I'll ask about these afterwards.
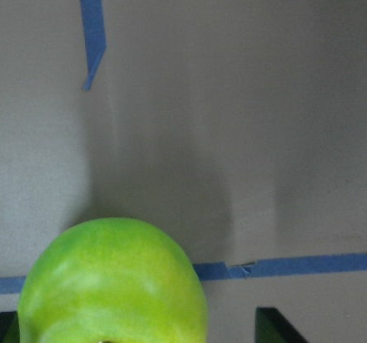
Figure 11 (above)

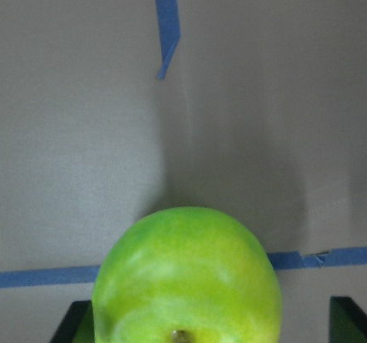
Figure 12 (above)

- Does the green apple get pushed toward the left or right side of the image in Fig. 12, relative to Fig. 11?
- right
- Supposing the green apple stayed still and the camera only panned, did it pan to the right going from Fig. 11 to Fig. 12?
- no
